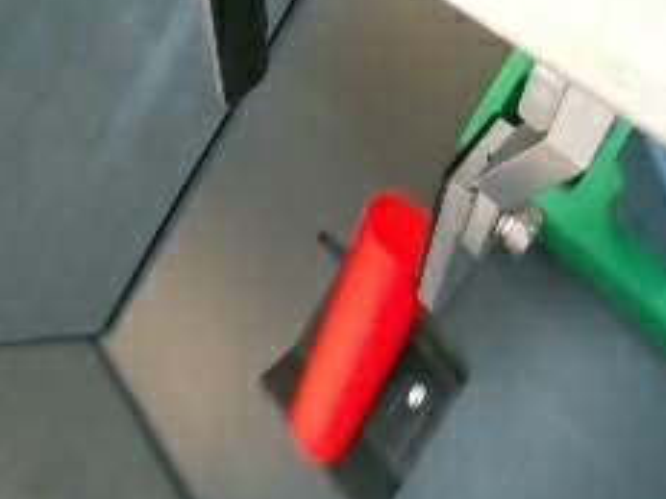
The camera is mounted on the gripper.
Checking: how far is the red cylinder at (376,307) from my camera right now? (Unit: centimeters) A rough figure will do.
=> Roughly 25 cm.
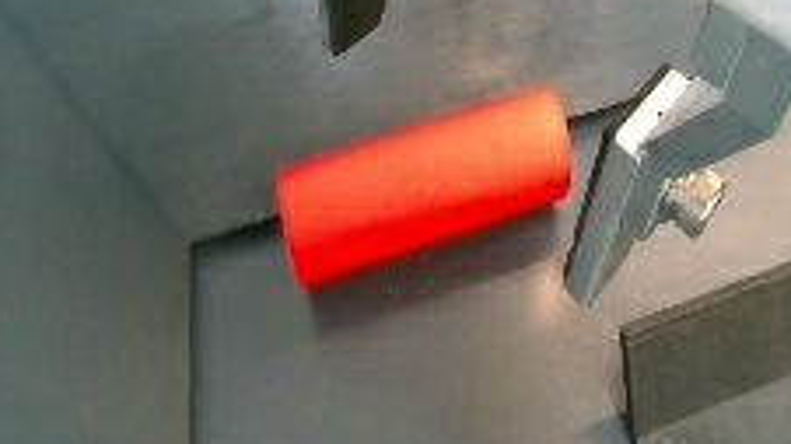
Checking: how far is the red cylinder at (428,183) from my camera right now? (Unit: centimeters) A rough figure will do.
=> Roughly 28 cm.
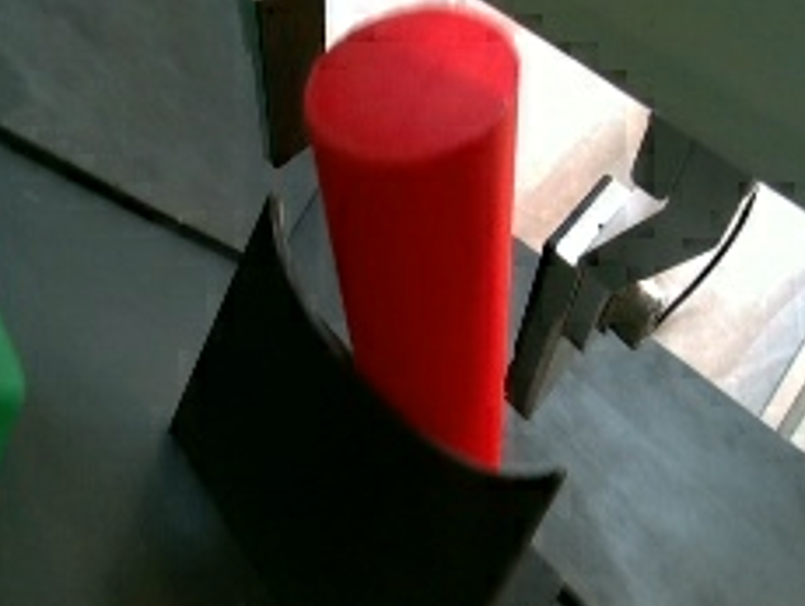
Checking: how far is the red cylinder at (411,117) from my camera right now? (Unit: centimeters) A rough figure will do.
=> Roughly 12 cm.
